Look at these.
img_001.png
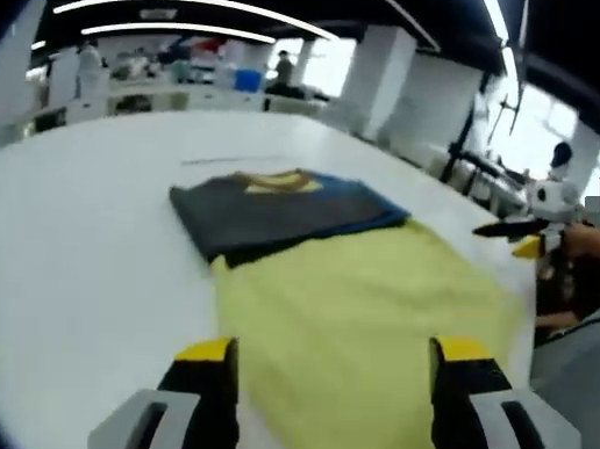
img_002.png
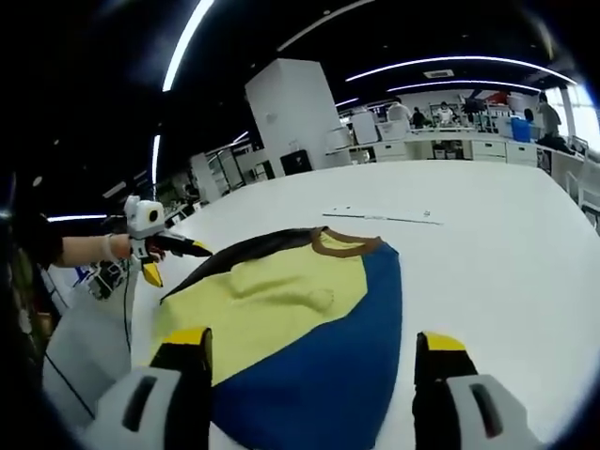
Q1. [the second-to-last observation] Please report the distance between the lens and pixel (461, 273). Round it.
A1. 28 cm

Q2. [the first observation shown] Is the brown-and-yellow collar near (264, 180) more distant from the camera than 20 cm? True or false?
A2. true

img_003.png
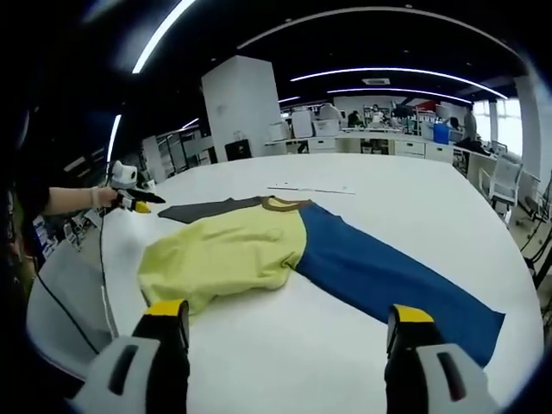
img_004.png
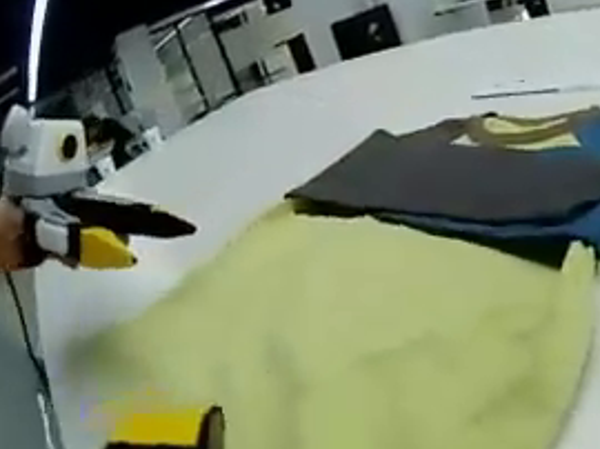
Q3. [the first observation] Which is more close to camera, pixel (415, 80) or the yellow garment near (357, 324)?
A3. the yellow garment near (357, 324)

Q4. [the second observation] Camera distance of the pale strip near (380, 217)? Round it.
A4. 38 cm

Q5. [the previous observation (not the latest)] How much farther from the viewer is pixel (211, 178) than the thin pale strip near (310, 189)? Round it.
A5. 42 cm

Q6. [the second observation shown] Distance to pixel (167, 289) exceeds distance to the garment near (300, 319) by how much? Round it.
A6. 20 cm

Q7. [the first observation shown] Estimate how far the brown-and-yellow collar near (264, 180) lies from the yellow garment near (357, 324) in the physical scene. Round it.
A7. 26 cm

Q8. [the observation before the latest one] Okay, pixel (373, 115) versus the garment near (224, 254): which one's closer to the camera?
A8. the garment near (224, 254)

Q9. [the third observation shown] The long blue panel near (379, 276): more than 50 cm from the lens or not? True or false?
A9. false

